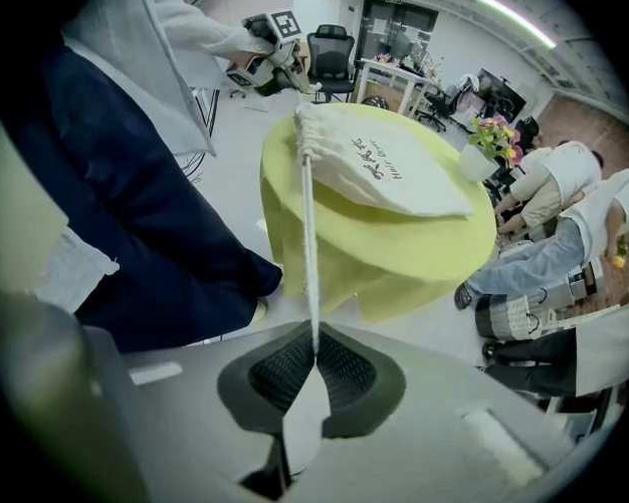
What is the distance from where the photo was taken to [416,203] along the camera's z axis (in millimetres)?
168

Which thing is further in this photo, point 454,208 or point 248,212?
point 248,212

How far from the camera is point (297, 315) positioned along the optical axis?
74.4 centimetres

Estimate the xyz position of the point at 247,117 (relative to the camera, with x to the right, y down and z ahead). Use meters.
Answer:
(-0.867, -1.715, 1.487)

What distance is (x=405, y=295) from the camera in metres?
0.19

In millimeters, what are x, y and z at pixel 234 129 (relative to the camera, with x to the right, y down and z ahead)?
(-940, -1428, 1372)

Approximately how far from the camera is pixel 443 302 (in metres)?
0.77

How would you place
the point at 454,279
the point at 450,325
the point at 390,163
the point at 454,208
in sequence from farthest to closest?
the point at 450,325 → the point at 390,163 → the point at 454,208 → the point at 454,279

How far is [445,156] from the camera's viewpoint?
251 mm

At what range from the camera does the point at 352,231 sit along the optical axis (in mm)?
161

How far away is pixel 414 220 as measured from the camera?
0.17 meters

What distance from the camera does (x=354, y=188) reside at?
6.60 inches

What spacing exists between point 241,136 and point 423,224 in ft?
6.18

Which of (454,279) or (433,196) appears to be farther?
(433,196)

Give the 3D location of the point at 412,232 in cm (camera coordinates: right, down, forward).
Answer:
(11.7, -2.3, 16.3)

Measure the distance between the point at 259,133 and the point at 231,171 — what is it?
2.100 ft

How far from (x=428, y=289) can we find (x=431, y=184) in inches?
6.23

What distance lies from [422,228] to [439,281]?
0.07 meters

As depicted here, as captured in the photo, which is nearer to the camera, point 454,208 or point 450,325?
point 454,208

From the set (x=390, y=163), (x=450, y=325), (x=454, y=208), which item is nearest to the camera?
(x=454, y=208)

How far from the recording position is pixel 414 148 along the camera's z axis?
0.760 feet

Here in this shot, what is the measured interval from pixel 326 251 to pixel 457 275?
16.9 cm

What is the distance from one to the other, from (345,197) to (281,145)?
0.15 meters
